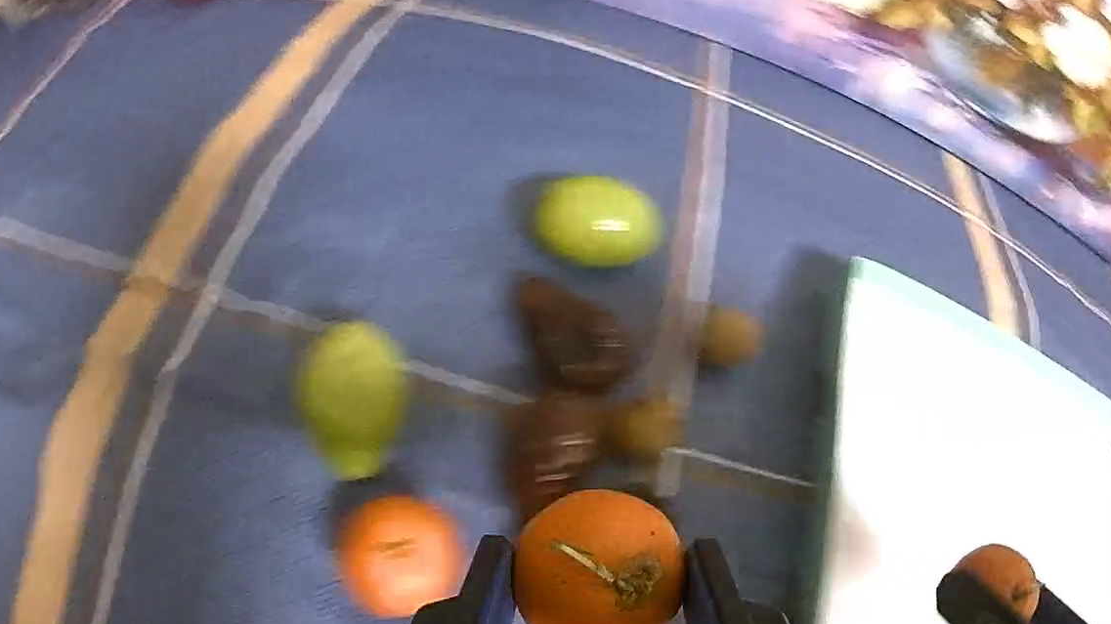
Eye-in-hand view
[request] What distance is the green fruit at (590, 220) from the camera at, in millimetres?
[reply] 231
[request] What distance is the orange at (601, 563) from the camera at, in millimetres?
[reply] 108
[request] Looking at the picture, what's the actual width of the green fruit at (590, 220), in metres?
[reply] 0.038
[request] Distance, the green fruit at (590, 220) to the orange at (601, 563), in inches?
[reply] 6.2
